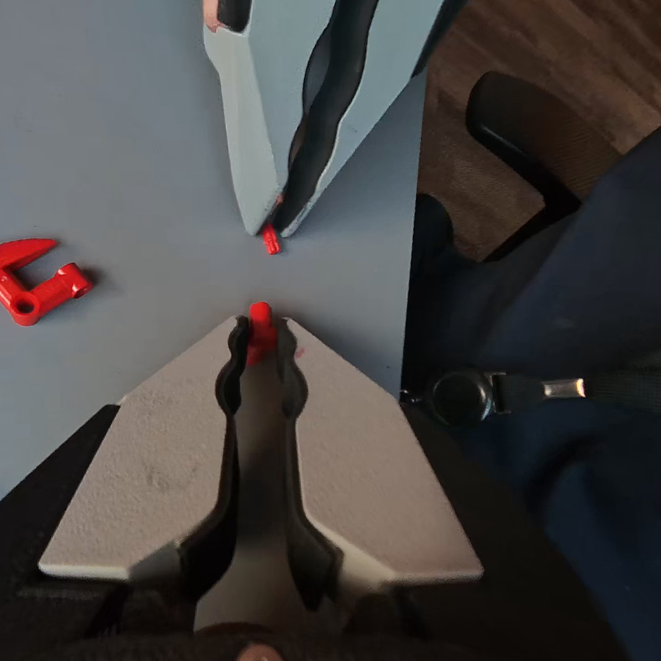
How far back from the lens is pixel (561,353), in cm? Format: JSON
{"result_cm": 22.0}
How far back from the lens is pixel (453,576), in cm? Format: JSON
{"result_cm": 6.4}
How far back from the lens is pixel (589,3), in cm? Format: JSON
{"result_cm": 244.2}
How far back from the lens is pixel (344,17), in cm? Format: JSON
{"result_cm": 14.1}
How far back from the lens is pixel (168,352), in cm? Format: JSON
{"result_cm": 13.7}
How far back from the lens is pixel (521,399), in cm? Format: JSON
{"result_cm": 20.8}
